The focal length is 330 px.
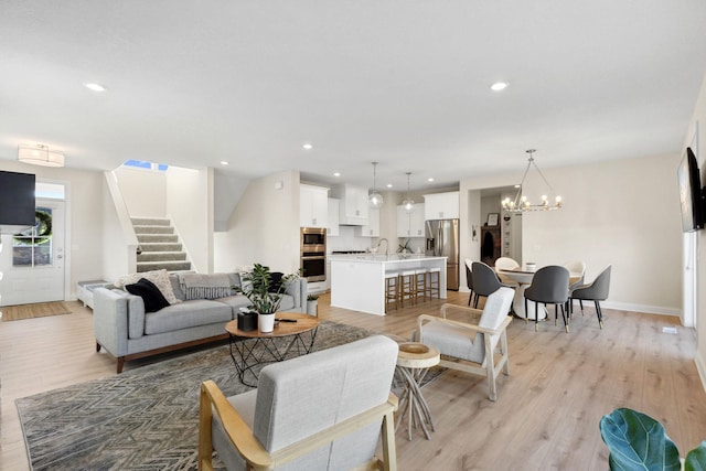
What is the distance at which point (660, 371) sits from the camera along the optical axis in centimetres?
315

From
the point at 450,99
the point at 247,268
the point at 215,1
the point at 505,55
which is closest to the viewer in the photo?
the point at 215,1

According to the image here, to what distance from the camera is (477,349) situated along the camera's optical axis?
2709 millimetres

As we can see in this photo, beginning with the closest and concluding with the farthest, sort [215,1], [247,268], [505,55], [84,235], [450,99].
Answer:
[215,1]
[505,55]
[450,99]
[247,268]
[84,235]

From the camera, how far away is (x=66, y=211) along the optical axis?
21.7 ft

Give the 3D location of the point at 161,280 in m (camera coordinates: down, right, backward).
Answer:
(0.53, -2.25, -3.92)

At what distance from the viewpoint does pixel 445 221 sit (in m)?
8.07

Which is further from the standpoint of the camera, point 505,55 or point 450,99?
point 450,99

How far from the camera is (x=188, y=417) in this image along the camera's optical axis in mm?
2324

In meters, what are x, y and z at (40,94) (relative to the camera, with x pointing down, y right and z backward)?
(-1.33, -2.94, -3.12)

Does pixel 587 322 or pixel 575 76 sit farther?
pixel 587 322

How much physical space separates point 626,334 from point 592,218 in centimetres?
245

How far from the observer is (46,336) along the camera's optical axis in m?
4.17

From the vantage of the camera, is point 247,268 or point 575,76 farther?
point 247,268

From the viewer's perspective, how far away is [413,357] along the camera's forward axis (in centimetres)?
212

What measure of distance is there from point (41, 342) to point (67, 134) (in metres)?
2.63

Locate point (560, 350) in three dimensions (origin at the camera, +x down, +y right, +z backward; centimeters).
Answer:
(129, 234, -374)

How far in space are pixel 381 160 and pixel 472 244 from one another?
339 cm

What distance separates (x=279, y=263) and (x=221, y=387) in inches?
165

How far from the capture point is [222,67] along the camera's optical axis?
2.68m

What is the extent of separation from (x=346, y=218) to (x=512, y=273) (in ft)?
13.7

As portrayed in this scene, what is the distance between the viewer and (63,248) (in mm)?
6582

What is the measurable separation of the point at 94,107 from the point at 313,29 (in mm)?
2727
